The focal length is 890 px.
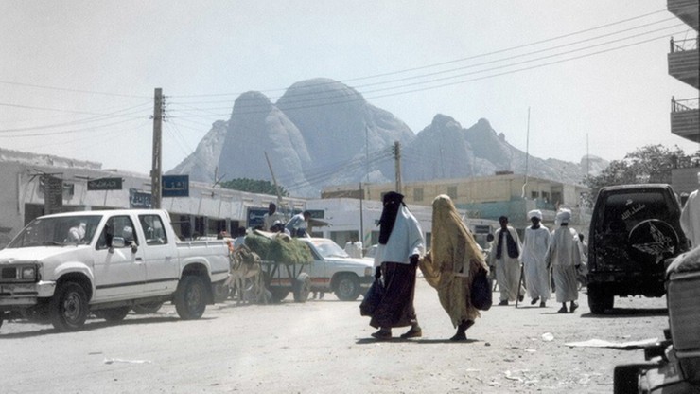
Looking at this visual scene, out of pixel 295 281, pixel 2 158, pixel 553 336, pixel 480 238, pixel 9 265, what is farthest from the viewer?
pixel 480 238

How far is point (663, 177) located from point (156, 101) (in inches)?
1607

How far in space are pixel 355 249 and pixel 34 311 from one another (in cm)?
2194

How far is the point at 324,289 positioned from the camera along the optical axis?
893 inches

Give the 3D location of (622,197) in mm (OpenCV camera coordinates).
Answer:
(4427, 8, 14391)

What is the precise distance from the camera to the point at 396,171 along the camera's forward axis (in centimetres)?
4853

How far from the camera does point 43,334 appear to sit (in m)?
12.9

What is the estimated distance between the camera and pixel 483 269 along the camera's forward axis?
10.1 metres

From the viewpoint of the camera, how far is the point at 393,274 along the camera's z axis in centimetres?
1028

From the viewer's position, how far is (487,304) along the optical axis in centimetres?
993

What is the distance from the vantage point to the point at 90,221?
1403 centimetres

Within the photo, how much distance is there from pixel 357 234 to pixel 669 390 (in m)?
58.2

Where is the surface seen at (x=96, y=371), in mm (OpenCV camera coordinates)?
(-2273, 1568, 7969)

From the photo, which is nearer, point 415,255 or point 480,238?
point 415,255

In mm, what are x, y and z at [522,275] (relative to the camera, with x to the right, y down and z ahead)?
(3561, 1610, 18297)

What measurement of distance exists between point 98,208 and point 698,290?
125 ft

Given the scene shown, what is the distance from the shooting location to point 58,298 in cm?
1270

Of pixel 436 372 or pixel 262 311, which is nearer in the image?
pixel 436 372

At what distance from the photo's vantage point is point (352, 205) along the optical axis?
62.8 m

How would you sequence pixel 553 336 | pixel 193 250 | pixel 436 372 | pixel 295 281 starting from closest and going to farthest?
1. pixel 436 372
2. pixel 553 336
3. pixel 193 250
4. pixel 295 281

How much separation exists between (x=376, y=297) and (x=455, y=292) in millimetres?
936

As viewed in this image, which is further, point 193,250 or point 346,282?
point 346,282

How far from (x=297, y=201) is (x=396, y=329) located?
49806 millimetres
